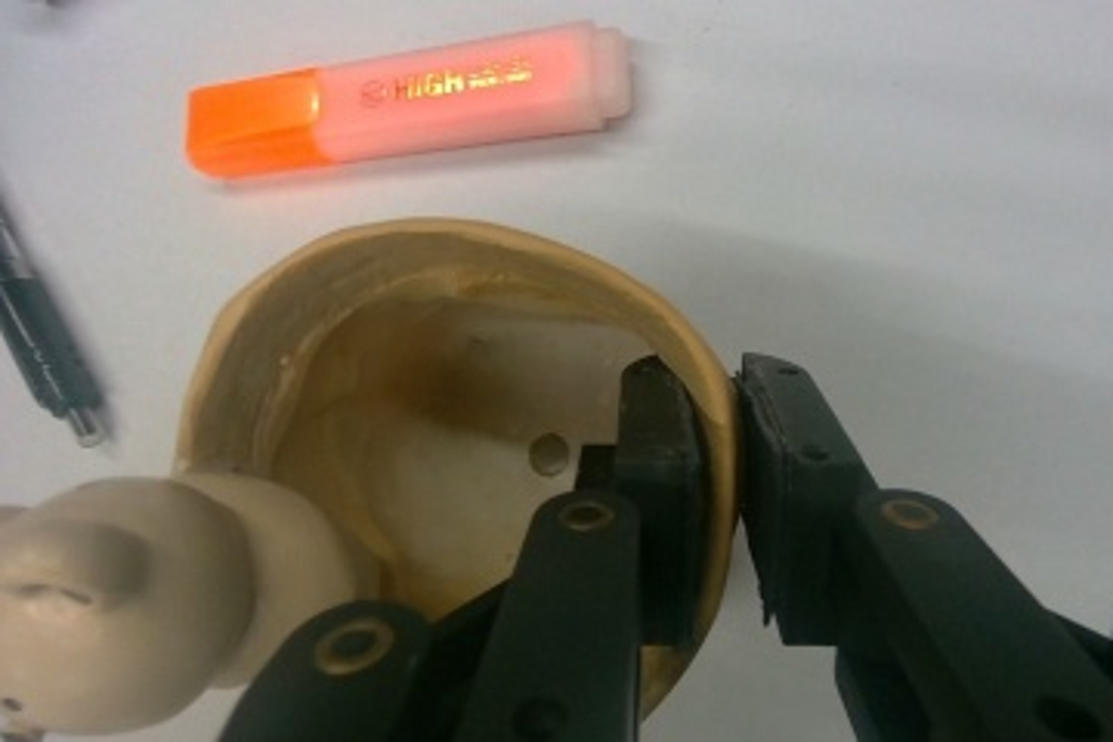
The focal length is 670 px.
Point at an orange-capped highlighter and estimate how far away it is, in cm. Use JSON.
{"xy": [536, 85], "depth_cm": 15.5}
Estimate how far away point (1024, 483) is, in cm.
14.0
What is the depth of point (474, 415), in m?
0.144
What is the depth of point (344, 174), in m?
0.181
